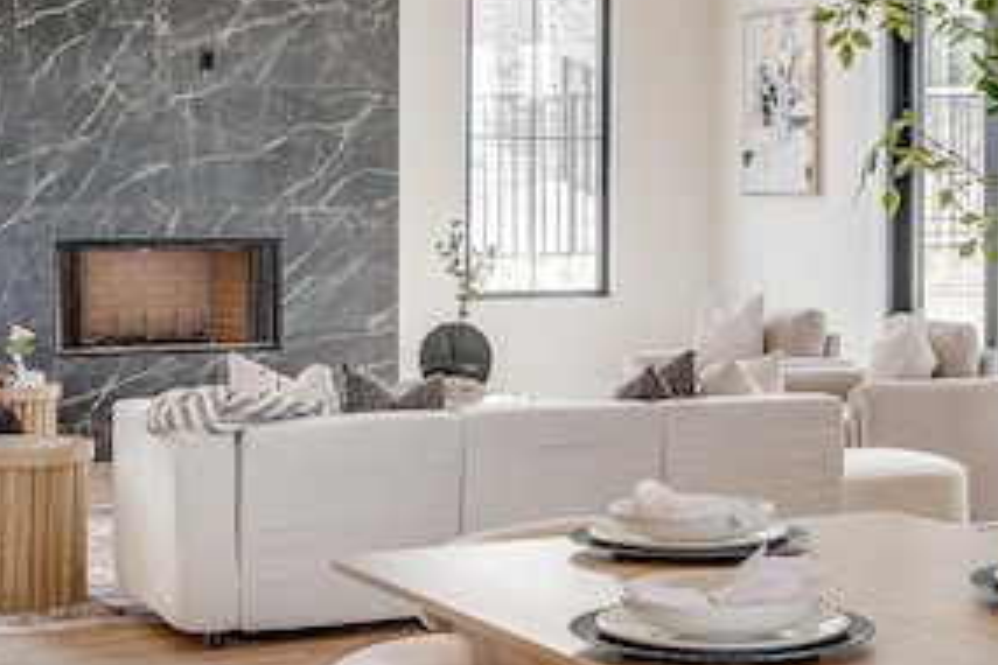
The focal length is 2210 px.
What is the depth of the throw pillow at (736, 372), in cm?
698.0
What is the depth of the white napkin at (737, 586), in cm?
221.5
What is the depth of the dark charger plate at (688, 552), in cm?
268.8
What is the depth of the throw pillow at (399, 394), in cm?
637.5
